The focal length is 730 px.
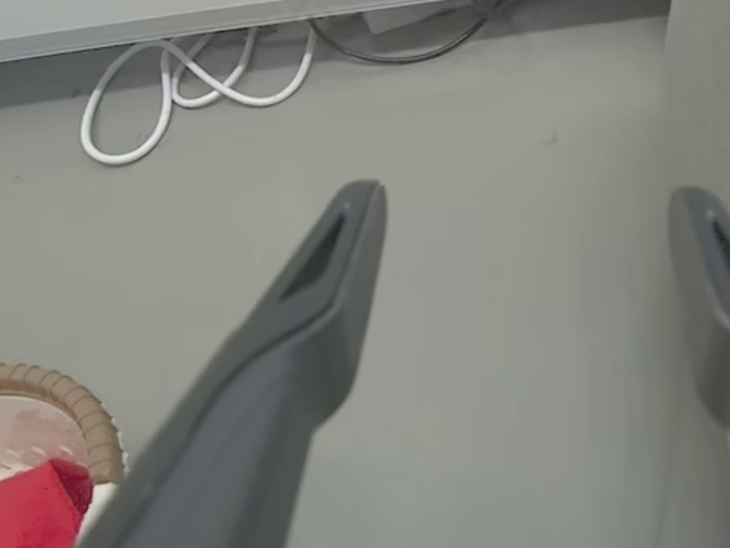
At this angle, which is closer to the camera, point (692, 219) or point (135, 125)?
point (692, 219)

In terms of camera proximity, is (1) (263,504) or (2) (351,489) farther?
(2) (351,489)

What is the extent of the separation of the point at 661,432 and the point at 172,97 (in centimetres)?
49.3

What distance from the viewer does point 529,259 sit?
485mm

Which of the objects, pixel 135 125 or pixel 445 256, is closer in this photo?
pixel 445 256

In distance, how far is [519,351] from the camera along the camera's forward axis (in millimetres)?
447

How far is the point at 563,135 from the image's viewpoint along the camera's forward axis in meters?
0.54

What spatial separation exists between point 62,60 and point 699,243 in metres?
0.77

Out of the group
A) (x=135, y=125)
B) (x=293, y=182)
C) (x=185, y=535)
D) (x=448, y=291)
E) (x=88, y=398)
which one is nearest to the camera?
(x=185, y=535)

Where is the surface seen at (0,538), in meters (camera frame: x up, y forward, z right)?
(-0.106, 0.346, -0.145)

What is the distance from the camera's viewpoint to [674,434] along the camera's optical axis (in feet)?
1.28

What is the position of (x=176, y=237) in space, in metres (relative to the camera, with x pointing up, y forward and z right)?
(0.029, 0.573, -0.135)

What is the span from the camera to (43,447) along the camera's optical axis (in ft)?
1.19

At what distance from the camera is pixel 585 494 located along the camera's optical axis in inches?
15.29

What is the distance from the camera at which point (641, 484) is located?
0.38m

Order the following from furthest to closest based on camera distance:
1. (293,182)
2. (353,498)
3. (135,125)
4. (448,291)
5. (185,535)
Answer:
(135,125)
(293,182)
(448,291)
(353,498)
(185,535)

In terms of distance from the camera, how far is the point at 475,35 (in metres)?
0.64

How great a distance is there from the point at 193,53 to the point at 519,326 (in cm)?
41.1

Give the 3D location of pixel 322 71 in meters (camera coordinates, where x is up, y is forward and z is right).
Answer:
(0.181, 0.652, -0.039)

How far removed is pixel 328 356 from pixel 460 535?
34.0 centimetres

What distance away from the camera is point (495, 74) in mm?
600

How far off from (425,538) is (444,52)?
1.342ft
